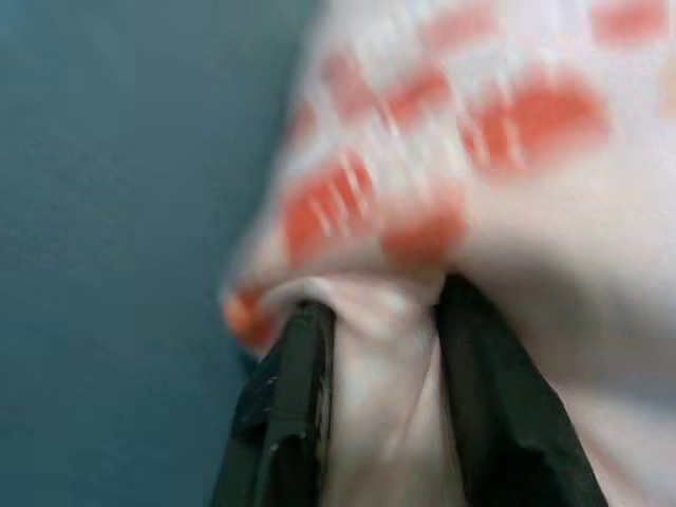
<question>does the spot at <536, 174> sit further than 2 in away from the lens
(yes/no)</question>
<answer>yes</answer>
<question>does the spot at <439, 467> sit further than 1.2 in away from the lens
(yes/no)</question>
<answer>yes</answer>
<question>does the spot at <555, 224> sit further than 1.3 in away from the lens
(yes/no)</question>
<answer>yes</answer>
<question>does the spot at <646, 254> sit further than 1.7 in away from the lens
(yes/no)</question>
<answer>yes</answer>
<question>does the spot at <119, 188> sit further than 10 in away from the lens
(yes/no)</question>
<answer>no</answer>
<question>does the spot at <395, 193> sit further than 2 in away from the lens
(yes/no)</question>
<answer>yes</answer>
